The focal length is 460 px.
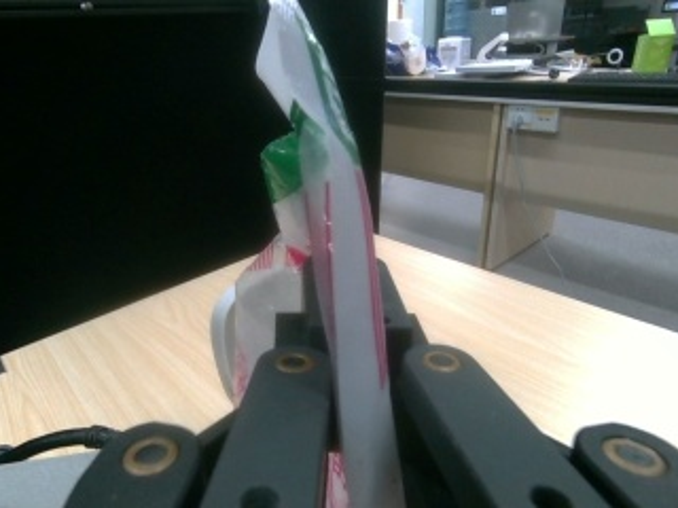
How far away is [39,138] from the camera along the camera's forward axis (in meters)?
0.939

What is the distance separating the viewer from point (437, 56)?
8.119 feet

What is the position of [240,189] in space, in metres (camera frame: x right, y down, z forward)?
(-0.273, -0.179, 1.256)

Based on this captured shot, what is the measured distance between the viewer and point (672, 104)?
113.6 centimetres

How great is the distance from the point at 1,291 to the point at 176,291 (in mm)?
650

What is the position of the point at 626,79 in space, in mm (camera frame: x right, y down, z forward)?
(769, -471, 1310)

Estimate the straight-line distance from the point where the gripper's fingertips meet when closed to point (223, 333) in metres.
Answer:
0.139

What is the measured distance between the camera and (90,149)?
100.3cm

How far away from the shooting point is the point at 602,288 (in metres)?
1.887

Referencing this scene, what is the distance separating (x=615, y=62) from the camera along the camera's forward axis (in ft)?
6.311

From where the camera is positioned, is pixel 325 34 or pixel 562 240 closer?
pixel 325 34

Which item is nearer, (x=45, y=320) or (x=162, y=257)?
(x=45, y=320)

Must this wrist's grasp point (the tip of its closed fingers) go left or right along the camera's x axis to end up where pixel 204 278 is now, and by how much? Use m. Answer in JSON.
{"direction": "left", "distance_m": 0.187}

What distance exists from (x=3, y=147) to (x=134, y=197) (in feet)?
0.949

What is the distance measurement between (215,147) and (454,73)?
52.07 inches

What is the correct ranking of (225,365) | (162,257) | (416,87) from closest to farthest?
(225,365) < (162,257) < (416,87)

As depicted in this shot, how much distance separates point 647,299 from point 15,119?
81.88 inches

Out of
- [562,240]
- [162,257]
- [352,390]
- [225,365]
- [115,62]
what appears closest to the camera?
[352,390]

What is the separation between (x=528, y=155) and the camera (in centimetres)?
175.4

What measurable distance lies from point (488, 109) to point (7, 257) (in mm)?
1607

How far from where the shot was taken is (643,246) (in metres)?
2.203

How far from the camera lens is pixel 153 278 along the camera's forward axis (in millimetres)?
1167

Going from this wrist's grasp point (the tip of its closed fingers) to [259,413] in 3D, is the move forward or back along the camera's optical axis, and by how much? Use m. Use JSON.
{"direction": "back", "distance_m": 0.052}

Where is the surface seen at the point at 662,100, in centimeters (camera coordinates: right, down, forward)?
(75.4, -36.1, 115.0)

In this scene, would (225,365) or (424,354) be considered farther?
(225,365)

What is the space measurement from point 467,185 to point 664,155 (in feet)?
2.126

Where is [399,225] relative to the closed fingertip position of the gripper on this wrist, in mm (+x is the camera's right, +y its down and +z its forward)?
(321, -161, 2413)
